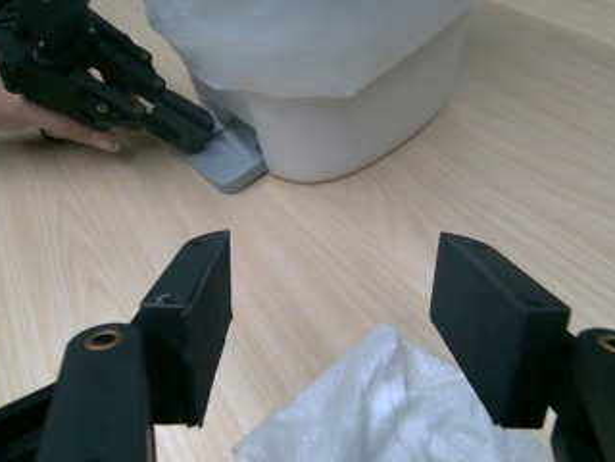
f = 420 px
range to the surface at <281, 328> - 22 cm
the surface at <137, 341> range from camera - 6 cm
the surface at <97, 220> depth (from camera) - 28 cm
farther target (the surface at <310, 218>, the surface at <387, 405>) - The surface at <310, 218>
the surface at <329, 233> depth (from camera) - 26 cm
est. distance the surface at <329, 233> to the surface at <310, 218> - 2 cm
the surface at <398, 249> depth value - 25 cm
